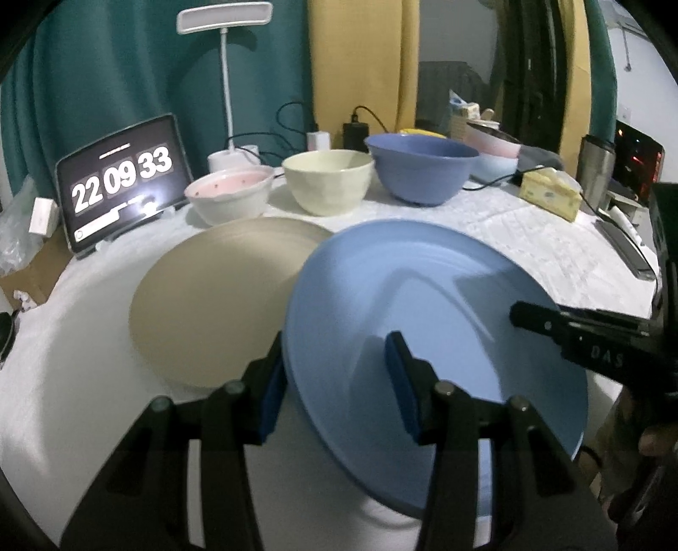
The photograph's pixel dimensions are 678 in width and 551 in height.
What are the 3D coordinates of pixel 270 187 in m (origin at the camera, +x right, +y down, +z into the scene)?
(-0.083, -0.105, 0.301)

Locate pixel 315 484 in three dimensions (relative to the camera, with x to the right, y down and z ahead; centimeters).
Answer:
(-1.1, 10.6, 9.8)

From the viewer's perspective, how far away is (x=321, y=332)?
0.399 feet

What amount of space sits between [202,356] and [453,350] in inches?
6.41

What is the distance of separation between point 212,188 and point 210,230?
0.12 m

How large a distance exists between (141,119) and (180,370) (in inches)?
18.52

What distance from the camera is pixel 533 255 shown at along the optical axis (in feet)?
0.79

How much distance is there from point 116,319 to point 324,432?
0.23 m

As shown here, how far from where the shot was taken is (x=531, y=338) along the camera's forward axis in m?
0.14

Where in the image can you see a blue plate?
(424, 322)

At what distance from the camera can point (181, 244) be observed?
0.738 ft

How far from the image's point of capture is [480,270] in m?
0.18

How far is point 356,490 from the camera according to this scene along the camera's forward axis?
0.10 m

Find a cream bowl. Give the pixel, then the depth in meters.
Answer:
[326,180], 0.274 meters

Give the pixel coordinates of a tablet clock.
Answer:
(121, 178)

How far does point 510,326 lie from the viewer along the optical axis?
153mm

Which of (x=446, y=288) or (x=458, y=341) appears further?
(x=446, y=288)

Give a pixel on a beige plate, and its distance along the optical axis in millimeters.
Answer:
(212, 305), 193 millimeters

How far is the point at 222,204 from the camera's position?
0.26 m

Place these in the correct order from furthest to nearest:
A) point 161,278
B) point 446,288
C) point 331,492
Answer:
point 161,278
point 446,288
point 331,492

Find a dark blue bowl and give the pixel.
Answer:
(422, 168)

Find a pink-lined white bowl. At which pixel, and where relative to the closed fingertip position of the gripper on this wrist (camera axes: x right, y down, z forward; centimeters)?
(231, 197), offset (-11.5, -11.6, 12.7)

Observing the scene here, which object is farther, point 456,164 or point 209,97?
point 209,97
